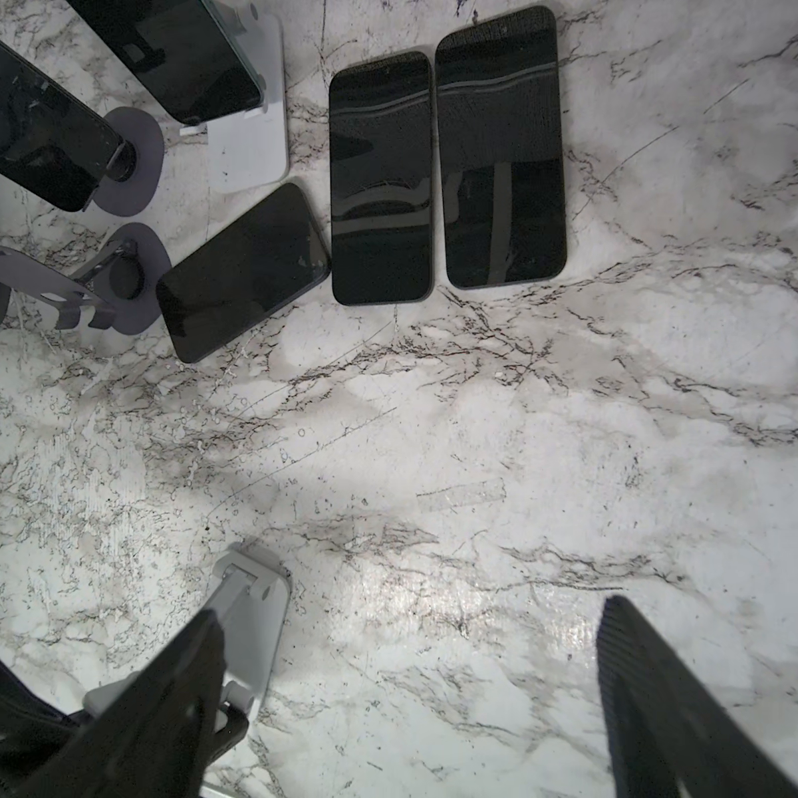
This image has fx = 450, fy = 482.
1. Which of the two, the white stand @ (249, 134) or the black phone @ (262, 261), is farther from the gripper's fingertips right now? Return JSON.
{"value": "white stand"}
2. What displacement of the black phone @ (262, 261), in camera-frame left/right, up/down and forward/back, would make it coincide with the dark phone @ (164, 37)? Report lengths in m. Count right and up and forward as positive. Return JSON.
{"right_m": -0.036, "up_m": 0.100, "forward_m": -0.072}
